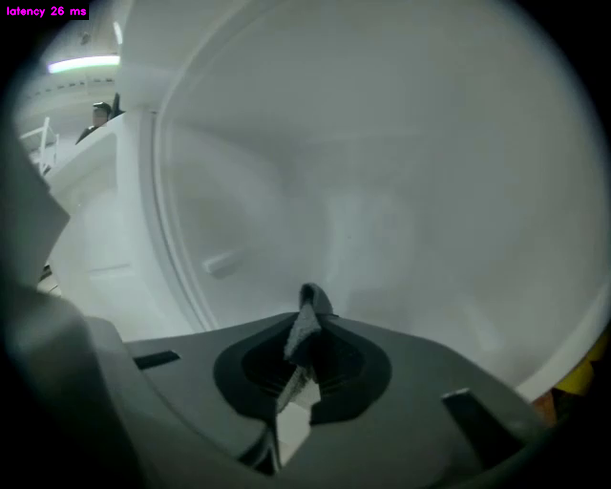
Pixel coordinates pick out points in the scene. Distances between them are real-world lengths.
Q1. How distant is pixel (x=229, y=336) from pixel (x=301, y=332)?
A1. 4.3 cm.

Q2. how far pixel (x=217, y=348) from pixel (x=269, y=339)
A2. 2.7 cm.

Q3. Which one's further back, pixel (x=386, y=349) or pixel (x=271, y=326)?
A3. Pixel (x=271, y=326).

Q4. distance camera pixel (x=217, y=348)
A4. 5.2 cm.

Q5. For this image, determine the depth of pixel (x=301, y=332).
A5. 8.3 cm.

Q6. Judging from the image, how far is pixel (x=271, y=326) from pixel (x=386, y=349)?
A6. 6.2 cm.

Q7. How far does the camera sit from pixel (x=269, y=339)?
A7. 6.8 cm.

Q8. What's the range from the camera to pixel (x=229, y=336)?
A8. 6.2 cm.

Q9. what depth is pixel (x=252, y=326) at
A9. 7.5 cm.

